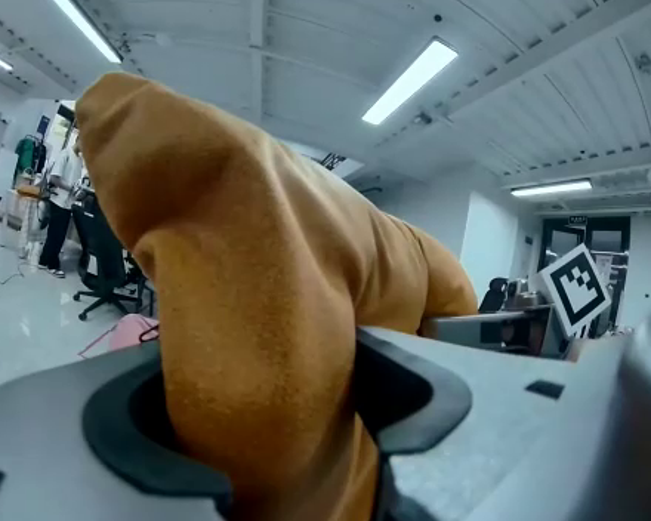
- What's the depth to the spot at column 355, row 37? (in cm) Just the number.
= 136.0
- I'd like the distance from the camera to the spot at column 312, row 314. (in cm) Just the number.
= 7.8
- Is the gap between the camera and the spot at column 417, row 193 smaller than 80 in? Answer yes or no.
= No
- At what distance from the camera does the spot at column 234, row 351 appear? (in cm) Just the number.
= 7.2
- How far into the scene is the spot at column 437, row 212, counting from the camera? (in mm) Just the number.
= 3748
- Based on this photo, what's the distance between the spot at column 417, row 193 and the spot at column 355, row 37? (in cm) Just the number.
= 328.3
